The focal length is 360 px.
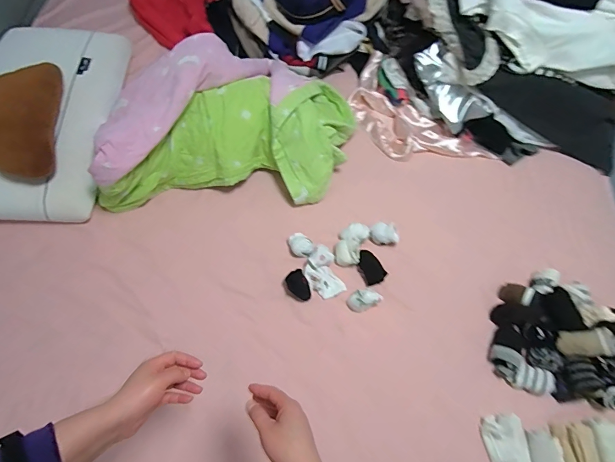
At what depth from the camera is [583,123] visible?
122.6 cm

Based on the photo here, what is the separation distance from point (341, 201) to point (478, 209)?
0.415 metres

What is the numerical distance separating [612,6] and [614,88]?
0.220 meters

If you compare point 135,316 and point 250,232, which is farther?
point 250,232

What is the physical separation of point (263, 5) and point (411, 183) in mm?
718

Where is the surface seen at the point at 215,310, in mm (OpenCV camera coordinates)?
(-245, 209, 923)

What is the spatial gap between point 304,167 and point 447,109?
0.497 metres

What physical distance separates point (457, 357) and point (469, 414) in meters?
0.125

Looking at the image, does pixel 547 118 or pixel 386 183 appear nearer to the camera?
pixel 386 183

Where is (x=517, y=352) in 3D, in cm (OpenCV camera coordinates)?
(49.9, 29.1, 89.4)

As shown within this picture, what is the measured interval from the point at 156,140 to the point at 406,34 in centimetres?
84.5

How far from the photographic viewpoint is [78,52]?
3.481 ft

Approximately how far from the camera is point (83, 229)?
93.4 cm

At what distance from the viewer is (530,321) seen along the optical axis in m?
0.908

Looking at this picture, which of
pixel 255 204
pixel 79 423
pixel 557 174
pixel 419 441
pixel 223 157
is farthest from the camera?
pixel 557 174

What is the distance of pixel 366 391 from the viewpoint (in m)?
0.887

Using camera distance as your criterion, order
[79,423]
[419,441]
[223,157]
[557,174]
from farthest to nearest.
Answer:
[557,174]
[223,157]
[419,441]
[79,423]

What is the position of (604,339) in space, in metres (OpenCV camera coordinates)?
(0.653, 0.239, 0.840)

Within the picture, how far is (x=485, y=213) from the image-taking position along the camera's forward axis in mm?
1103

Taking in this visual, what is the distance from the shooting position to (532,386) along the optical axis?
2.863ft

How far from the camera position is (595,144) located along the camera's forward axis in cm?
122.7

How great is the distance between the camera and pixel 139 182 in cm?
90.0

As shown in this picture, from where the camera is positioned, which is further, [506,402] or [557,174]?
[557,174]
